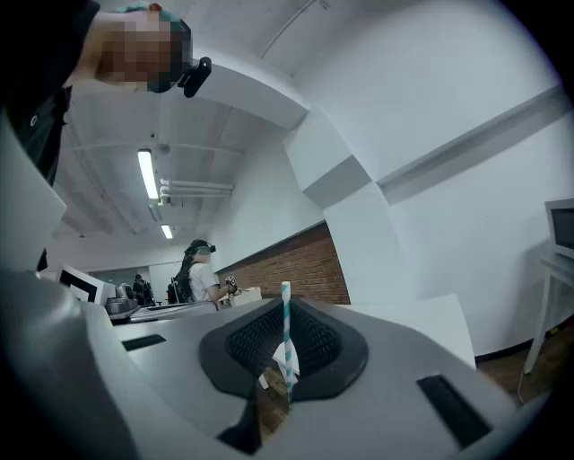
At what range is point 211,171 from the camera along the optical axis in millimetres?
2208

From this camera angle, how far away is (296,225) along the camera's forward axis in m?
1.267

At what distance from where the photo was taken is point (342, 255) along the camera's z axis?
880 mm

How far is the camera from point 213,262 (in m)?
4.001

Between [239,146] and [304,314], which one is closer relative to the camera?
[304,314]

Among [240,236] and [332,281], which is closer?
[332,281]

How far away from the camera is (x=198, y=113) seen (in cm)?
125.1

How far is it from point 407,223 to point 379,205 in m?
0.264

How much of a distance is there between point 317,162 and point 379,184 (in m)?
0.430

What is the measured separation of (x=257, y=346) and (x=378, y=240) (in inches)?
32.51

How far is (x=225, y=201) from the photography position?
9.069ft

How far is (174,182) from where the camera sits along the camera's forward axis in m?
1.754

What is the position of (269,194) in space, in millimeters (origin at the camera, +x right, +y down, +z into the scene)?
(-227, -394, 1562)

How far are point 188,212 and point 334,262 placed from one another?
365.6 cm

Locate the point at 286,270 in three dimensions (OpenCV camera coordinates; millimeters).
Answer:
(-27, 527, 1616)

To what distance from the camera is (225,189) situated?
240.3 cm

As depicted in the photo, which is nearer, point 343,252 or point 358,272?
point 358,272
